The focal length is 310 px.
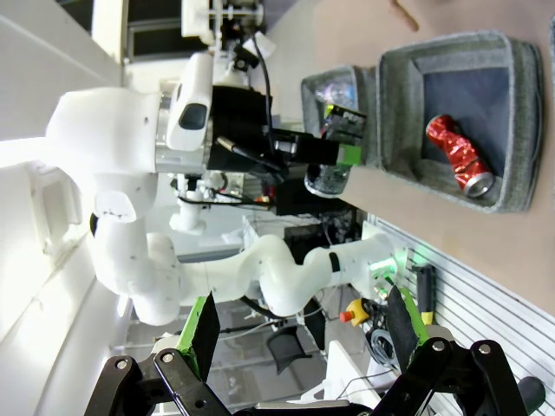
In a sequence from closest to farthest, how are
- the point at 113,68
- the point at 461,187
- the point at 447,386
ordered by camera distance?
the point at 447,386 < the point at 461,187 < the point at 113,68

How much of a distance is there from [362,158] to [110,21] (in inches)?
222.89

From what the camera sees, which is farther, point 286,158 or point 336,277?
point 336,277

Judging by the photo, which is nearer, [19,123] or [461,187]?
[461,187]

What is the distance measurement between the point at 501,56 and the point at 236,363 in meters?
3.757

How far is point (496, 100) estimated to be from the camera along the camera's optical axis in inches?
13.70

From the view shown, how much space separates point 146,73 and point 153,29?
0.844m

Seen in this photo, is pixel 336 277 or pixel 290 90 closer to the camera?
pixel 336 277

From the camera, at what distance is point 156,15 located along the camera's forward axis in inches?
182.19

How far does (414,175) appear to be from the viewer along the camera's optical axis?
52.7 centimetres

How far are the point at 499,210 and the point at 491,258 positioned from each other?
0.129 m

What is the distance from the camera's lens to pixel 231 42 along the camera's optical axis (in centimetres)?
402.7

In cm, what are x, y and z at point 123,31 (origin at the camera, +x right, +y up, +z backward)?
(-281.2, 325.1, -448.5)

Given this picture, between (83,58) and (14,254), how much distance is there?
2.727 m

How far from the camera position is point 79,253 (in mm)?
2796

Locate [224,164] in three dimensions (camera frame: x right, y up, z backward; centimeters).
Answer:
(-6.2, 5.4, -33.6)

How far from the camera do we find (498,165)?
36.7 centimetres

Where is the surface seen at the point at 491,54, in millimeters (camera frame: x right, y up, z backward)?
(291, 221, -328)

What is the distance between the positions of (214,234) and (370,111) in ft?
7.706

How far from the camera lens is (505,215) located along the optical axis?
0.368m

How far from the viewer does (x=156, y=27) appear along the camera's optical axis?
15.505 feet

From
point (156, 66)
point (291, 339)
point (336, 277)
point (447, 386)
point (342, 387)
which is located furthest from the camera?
point (156, 66)

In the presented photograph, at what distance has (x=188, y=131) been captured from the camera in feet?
0.923
